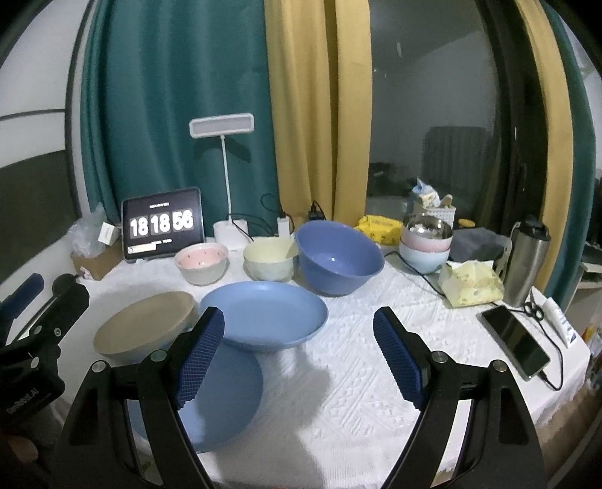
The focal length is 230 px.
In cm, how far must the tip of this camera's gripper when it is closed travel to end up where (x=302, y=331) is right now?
23.0

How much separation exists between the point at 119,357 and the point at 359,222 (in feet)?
1.936

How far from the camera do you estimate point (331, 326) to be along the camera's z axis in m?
0.345

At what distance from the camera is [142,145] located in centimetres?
52.4

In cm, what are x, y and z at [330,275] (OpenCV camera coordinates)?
(4.9, 4.6, 35.1)

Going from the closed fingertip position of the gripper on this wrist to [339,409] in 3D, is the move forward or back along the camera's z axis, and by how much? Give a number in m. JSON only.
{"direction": "forward", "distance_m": 0.084}

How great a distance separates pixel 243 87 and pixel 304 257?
491 mm

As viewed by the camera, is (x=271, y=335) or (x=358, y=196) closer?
(x=271, y=335)

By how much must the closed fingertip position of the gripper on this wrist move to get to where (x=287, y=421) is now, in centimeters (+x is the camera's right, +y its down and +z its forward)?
(-1.3, 15.8, 7.3)

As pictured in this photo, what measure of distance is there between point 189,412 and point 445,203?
699 mm

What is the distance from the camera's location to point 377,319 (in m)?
0.107

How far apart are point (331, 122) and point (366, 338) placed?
0.513m

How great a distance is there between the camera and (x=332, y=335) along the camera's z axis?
0.328 metres

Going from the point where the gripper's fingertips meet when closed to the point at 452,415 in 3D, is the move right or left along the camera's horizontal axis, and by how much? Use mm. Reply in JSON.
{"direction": "right", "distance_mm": 44}

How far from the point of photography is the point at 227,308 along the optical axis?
385 mm

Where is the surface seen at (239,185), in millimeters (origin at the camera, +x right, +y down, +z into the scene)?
(-166, -169, 623)

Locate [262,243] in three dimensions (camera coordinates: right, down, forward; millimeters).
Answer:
(-78, -3, 505)

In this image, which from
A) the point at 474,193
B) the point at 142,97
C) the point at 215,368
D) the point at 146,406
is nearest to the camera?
the point at 146,406

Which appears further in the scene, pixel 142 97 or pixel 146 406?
pixel 142 97

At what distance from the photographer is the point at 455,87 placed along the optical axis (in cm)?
73.9

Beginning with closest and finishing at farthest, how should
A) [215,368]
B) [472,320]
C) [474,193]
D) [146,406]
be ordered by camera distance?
[146,406] < [215,368] < [472,320] < [474,193]

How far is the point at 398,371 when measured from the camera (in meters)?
0.078

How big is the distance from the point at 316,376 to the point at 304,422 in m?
0.068

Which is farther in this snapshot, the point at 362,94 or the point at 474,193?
the point at 474,193

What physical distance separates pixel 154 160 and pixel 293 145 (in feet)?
1.361

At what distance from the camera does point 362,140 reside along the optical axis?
20.58 inches

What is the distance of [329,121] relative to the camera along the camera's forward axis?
1.734 ft
